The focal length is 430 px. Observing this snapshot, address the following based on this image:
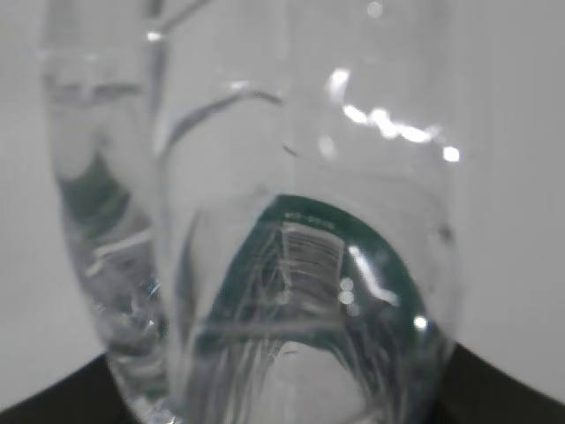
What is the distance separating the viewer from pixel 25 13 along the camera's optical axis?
0.658 ft

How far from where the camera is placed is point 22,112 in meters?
0.204

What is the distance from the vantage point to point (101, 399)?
0.064 m

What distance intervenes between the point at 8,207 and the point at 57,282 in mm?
57

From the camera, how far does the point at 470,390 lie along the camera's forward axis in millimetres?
65

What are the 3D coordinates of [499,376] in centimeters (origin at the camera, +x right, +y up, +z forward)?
(3.4, -2.9, 6.9)

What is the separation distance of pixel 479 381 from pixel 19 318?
8.52 inches

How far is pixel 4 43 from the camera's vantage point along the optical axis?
191mm

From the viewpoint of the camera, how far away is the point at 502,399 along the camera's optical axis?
0.205 ft

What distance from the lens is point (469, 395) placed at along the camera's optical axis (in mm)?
64

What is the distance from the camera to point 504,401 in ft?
0.203

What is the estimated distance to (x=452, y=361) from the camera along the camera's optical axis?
76mm

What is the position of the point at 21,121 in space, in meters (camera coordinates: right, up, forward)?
(-0.123, 0.035, 0.204)

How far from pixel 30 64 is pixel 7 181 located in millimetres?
57

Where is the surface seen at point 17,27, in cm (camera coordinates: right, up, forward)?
(-12.1, 7.6, 19.7)

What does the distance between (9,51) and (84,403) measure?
7.33 inches
